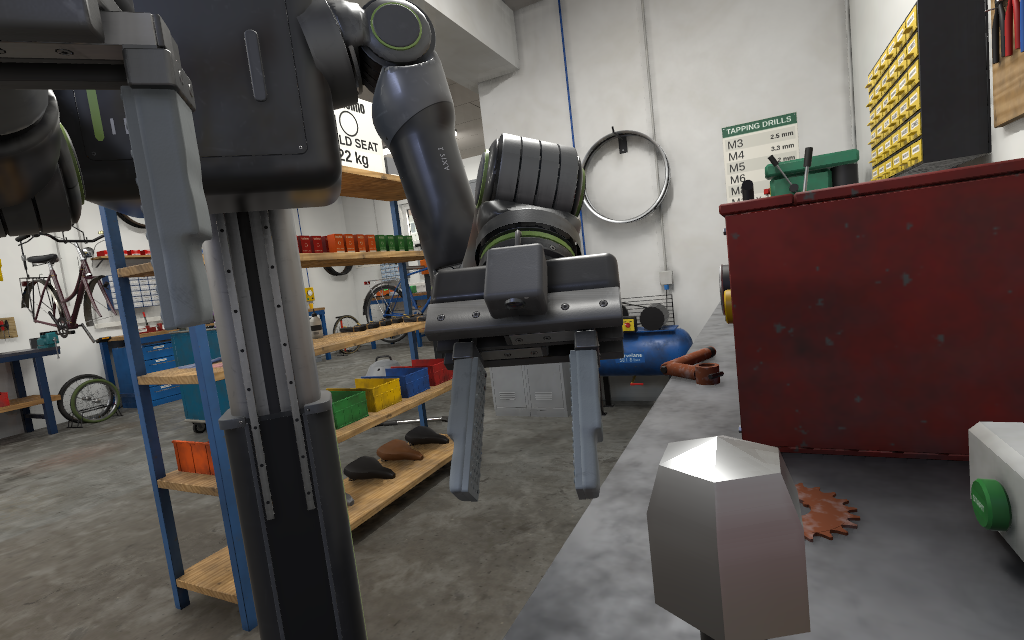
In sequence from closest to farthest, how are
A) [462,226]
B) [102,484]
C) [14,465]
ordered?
[462,226] < [102,484] < [14,465]

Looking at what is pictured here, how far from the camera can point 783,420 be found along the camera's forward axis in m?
0.497

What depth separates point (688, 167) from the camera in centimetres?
348.4

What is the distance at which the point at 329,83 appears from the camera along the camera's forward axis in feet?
2.016

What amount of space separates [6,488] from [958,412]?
5142 millimetres

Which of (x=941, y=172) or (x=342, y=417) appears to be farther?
(x=342, y=417)

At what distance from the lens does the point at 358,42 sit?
61.3 centimetres

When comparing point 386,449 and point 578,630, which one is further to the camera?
point 386,449

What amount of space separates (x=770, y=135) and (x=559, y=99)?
150.3 centimetres

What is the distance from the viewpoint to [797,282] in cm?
47.6

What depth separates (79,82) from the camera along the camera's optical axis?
16.8cm

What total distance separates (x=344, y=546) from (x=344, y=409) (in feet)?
4.833

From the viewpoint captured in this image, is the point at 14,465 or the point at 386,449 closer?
the point at 386,449

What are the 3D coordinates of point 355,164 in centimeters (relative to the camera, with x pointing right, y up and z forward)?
(-73.7, 73.2, 236.9)

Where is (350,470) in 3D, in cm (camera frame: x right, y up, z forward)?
(-81.9, -76.3, 255.2)

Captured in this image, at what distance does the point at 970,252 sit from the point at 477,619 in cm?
164.7

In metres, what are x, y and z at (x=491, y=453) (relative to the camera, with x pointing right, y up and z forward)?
(-0.126, -0.823, 3.101)

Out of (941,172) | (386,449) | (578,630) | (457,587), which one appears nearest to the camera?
(578,630)

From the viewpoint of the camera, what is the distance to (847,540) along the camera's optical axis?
34.7 cm

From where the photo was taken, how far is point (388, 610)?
1.713 meters

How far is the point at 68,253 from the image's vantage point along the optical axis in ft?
19.173

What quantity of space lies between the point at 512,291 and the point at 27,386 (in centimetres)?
741.1

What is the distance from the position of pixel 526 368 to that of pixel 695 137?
199.6 cm
